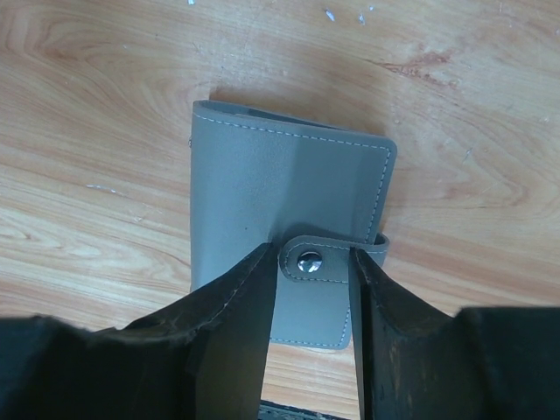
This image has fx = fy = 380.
Input: What's the along-axis gap between the gripper tips and the card holder at 292,174?
Output: Roughly 1.4 cm
